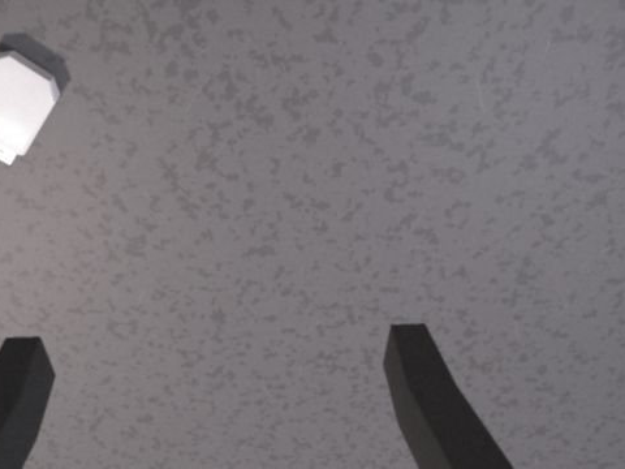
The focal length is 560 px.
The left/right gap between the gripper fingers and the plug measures 8.7 centimeters to the left.
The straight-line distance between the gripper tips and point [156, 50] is 14.4 centimeters.
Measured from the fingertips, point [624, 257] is 25.5 centimeters away.
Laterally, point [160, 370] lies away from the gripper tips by 4.5 centimeters to the left.
